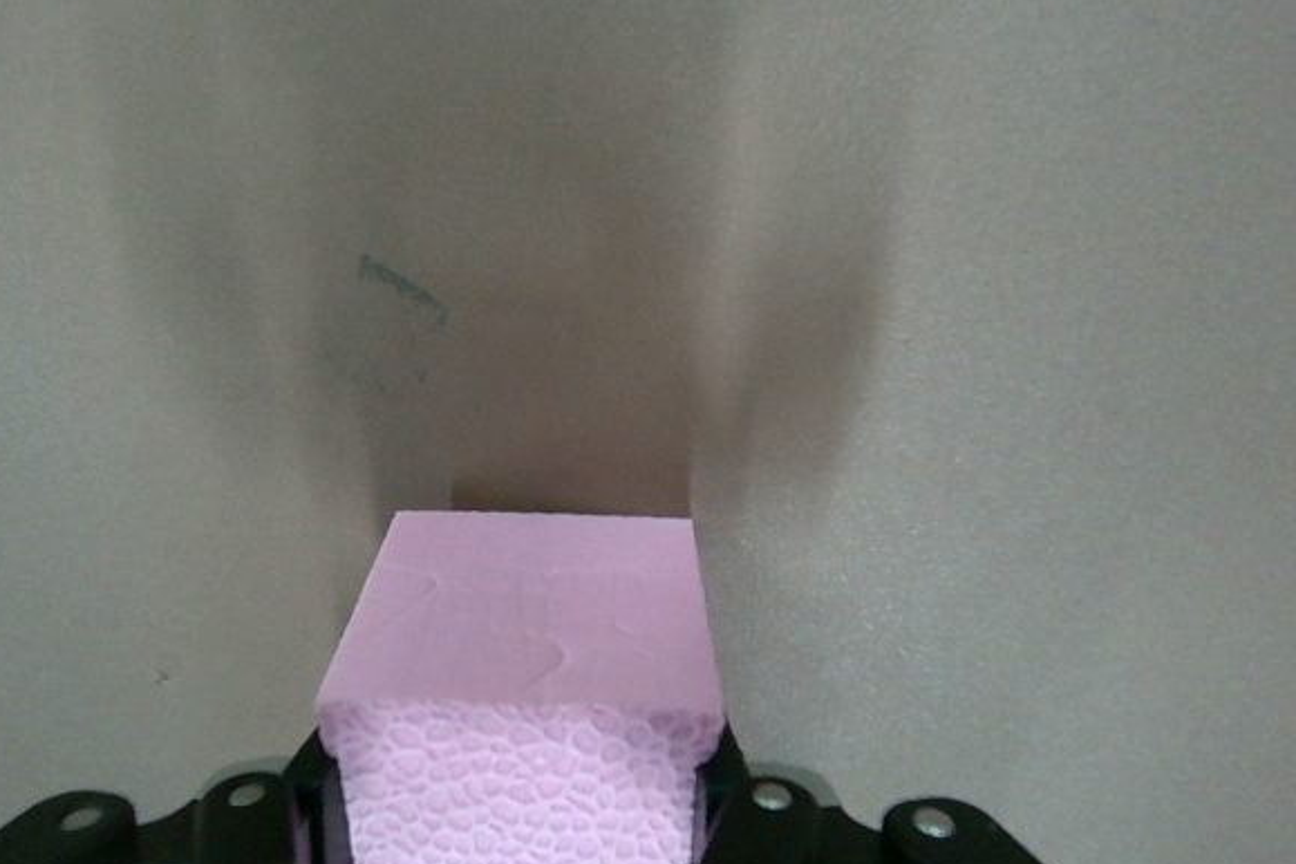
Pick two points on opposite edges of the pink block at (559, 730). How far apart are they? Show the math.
Real size ≈ 5.7 cm
Edge pixels: (321, 730), (721, 730)
Size in the image = 721 − 321 = 400 px
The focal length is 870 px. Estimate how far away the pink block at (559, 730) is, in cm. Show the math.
Distance from the camera = focal length × real size ÷ size in the image = 870 × 5.7 ÷ 400 = 12.4 cm
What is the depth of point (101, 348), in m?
0.18
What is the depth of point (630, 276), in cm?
16.1
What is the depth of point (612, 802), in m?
0.13
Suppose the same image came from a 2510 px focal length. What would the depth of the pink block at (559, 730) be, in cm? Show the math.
Distance from the camera = focal length × real size ÷ size in the image = 2510 × 5.7 ÷ 400 = 35.8 cm
